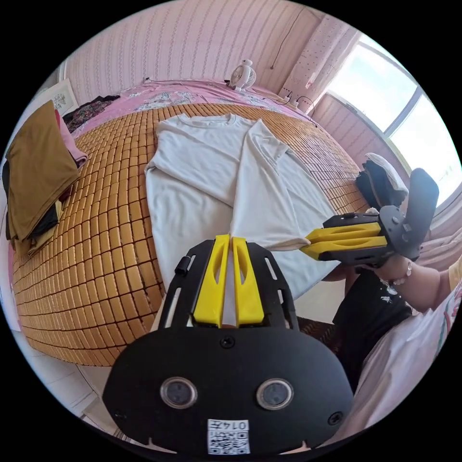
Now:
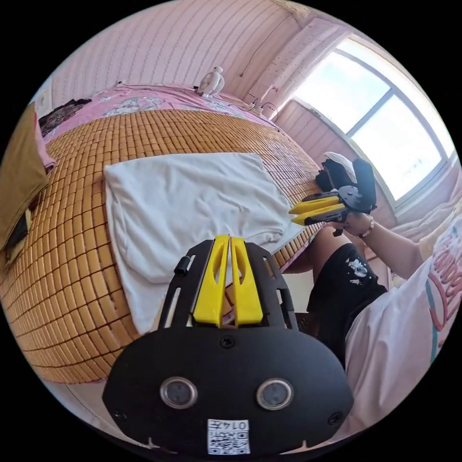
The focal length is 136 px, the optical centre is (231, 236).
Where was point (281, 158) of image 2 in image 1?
[321, 156]
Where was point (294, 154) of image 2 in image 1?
[334, 152]
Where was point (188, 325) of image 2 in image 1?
on the gripper
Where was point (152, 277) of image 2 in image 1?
hidden
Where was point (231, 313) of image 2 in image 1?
hidden
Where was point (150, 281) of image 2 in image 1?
hidden
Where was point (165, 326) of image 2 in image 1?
on the gripper
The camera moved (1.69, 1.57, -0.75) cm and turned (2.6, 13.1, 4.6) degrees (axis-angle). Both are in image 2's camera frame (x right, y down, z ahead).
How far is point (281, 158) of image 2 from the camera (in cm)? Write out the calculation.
Match in image 1: (321, 156)
Lens distortion: too large to triangulate
Depth by eye ≈ 64.7 cm
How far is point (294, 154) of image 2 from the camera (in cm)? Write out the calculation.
Match in image 1: (334, 152)
Lens distortion: too large to triangulate
Depth by eye ≈ 81.2 cm
